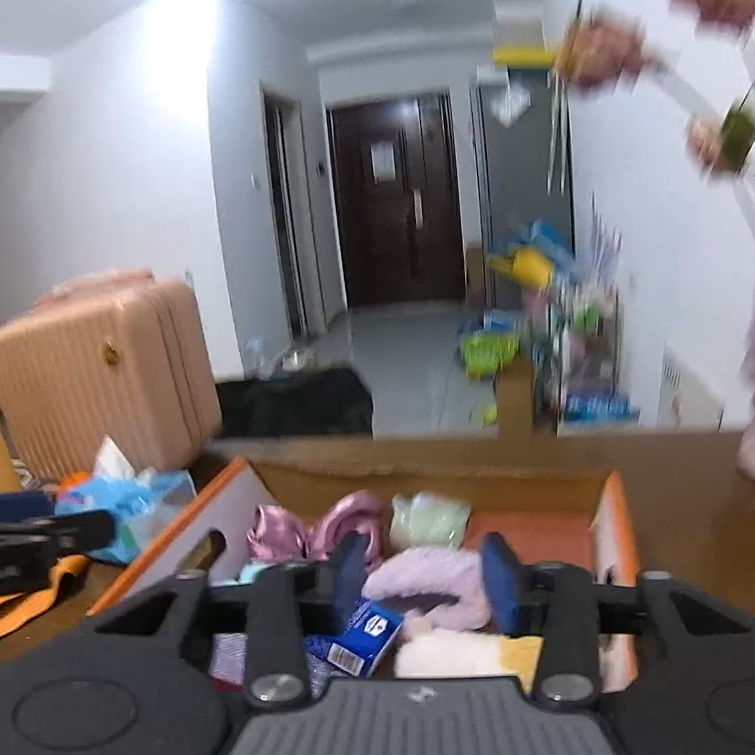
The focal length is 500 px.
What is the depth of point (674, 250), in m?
1.224
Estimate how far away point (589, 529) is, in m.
0.371
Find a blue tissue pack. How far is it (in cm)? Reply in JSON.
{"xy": [358, 649], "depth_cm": 27.0}
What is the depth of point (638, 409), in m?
1.674
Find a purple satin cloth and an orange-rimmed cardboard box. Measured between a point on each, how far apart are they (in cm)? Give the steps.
Purple satin cloth: at (277, 535), depth ~ 37.0 cm
Orange-rimmed cardboard box: at (550, 515), depth ~ 39.1 cm
Gap across the image ~ 21.8 cm
Depth gap = 39.1 - 37.0 = 2.1 cm
Total distance = sqrt(gap across the image**2 + depth gap**2) = sqrt(21.8**2 + 2.1**2) = 21.9 cm
